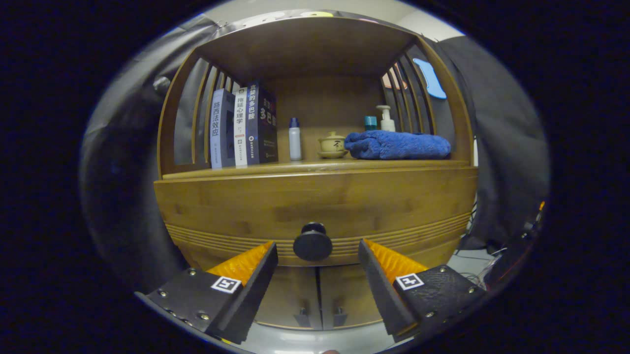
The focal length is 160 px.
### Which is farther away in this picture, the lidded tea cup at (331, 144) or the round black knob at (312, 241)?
Measured from the camera, the farther of the lidded tea cup at (331, 144) and the round black knob at (312, 241) is the lidded tea cup.

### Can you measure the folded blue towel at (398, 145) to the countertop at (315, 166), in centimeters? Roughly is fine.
Going straight from the folded blue towel at (398, 145) to the countertop at (315, 166) covers 14 cm.

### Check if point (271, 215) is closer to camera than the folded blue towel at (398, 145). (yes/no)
yes

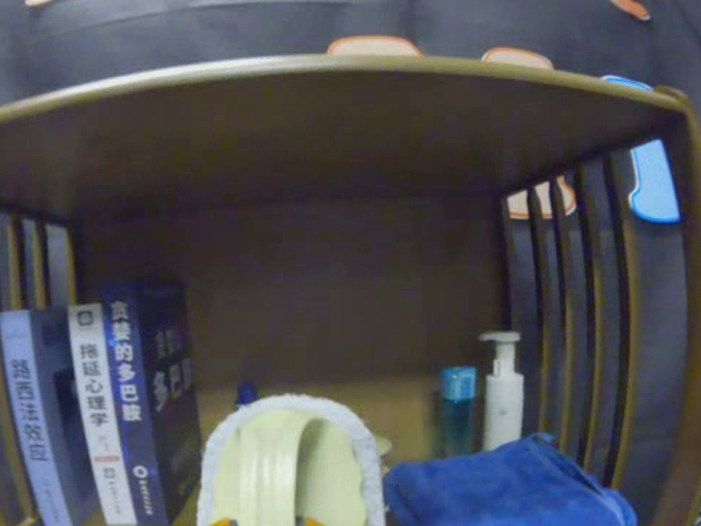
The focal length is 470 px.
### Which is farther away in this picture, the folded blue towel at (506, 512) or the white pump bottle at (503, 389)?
Measured from the camera, the farther of the folded blue towel at (506, 512) and the white pump bottle at (503, 389) is the white pump bottle.

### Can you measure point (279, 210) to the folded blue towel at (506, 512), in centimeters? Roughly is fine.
Going straight from point (279, 210) to the folded blue towel at (506, 512) covers 45 cm.

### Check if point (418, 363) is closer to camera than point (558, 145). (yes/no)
no

